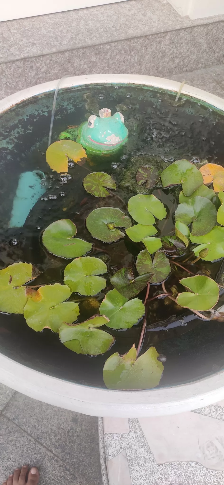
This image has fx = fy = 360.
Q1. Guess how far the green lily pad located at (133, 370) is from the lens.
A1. roughly 24.6in

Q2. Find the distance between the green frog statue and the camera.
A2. roughly 34.4in

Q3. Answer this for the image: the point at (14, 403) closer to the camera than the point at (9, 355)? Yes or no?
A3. no

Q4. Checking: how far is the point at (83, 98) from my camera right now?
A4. roughly 39.6in

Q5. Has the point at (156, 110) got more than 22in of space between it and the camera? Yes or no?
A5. yes

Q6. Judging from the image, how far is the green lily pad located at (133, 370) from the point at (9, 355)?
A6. roughly 8.6in

